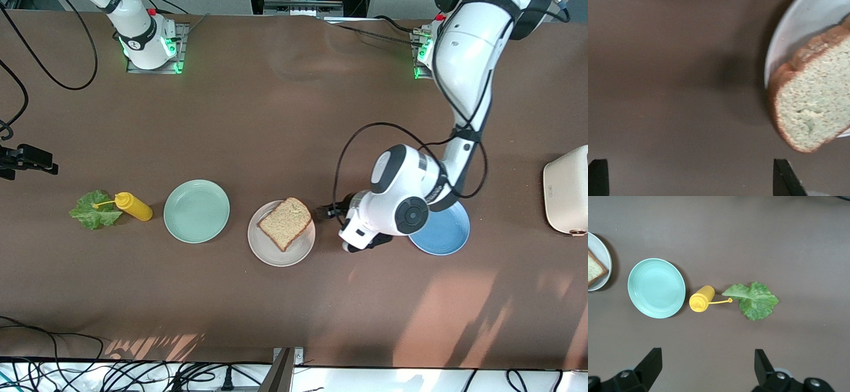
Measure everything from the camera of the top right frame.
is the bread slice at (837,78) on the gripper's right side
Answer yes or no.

yes

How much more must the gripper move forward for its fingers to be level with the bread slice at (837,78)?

93 mm

